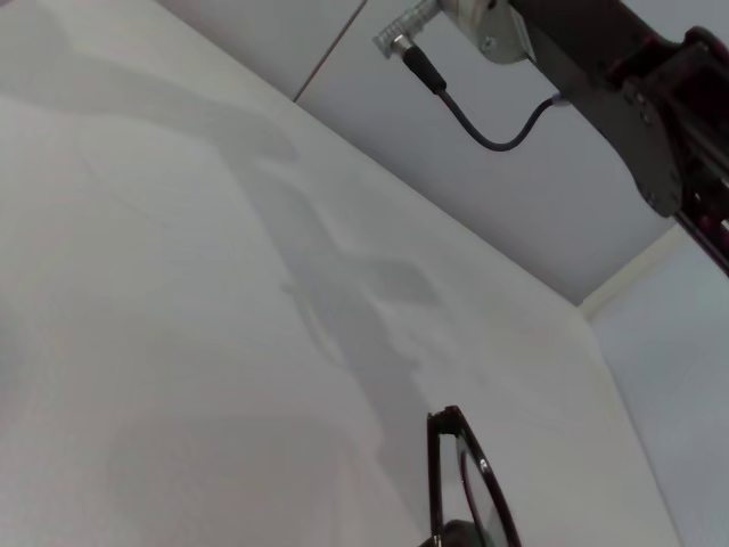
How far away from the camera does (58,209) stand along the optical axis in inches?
13.61

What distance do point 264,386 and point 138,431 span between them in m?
0.077

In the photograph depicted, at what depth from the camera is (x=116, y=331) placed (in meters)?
0.316

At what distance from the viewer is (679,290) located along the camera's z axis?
0.635 metres

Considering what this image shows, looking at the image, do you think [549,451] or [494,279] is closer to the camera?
[549,451]

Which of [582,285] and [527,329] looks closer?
[527,329]

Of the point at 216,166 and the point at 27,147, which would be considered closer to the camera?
the point at 27,147

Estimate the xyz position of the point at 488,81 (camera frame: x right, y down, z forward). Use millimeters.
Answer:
(100, -168, 599)

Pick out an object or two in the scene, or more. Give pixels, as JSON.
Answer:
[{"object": "black glasses", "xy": [466, 479]}]

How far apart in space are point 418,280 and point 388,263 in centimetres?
3.0

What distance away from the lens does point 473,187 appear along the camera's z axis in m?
0.659

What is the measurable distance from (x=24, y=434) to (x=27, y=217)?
0.118 meters

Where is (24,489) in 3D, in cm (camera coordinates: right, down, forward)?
(-12.2, 7.5, 24.3)

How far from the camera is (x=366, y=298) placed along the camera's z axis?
472 millimetres

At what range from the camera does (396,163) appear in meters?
0.647

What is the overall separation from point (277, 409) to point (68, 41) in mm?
286

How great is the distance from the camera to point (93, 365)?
11.66 inches

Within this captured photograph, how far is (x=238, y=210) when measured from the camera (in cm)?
44.6
